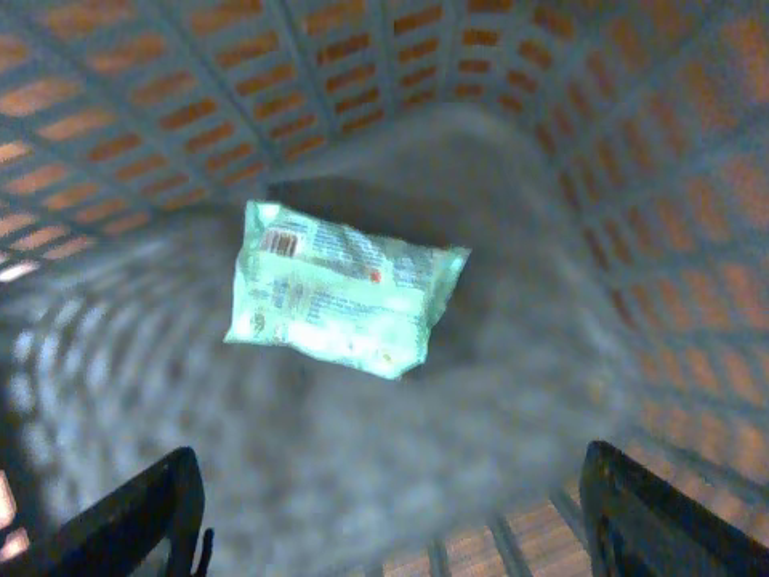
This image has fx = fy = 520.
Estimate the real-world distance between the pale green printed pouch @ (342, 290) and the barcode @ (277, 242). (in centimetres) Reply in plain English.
The Euclidean distance from the pale green printed pouch @ (342, 290) to the barcode @ (277, 242) measures 4.6 cm.
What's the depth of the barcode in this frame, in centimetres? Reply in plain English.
The barcode sits 28.7 cm from the camera.
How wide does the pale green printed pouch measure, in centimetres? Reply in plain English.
Edge to edge, the pale green printed pouch spans 7.2 cm.
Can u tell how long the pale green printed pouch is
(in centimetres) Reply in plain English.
The maximum extent of the pale green printed pouch is roughly 12.0 cm.
